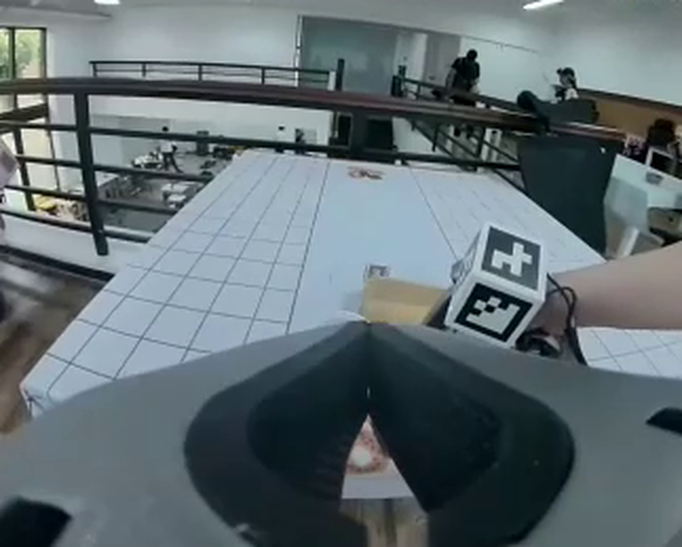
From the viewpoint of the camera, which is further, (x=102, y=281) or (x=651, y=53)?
(x=651, y=53)

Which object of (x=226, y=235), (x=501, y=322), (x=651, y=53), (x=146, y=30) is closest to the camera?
(x=501, y=322)

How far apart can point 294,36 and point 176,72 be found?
2648mm

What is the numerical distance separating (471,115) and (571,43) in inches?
274.26

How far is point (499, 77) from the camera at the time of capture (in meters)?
5.581

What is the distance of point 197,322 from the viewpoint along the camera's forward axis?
45.7cm

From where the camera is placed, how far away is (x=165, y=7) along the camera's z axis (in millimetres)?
4395

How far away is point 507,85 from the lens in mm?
5706

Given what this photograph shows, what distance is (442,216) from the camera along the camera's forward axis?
2.667ft

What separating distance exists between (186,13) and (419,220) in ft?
22.690

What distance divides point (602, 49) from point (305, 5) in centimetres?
610.9

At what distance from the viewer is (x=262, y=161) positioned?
3.378 ft

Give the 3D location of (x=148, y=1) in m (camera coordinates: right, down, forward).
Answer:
(-4.014, -4.971, 4.203)

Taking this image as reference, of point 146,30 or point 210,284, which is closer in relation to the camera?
point 210,284

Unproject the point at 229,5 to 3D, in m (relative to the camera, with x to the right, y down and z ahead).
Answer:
(-2.326, -4.953, 4.497)

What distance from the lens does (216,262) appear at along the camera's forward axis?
0.568 m

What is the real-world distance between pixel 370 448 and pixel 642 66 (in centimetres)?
691.3

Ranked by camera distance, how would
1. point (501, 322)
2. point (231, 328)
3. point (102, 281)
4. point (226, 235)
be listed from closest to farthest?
1. point (501, 322)
2. point (231, 328)
3. point (226, 235)
4. point (102, 281)

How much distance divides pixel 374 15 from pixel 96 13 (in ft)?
18.432

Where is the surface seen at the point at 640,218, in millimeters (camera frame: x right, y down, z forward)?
(1562, -167, 1275)

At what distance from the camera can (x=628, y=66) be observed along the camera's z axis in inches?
141.52

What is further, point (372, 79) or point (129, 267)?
point (372, 79)

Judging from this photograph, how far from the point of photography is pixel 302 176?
95.6 centimetres
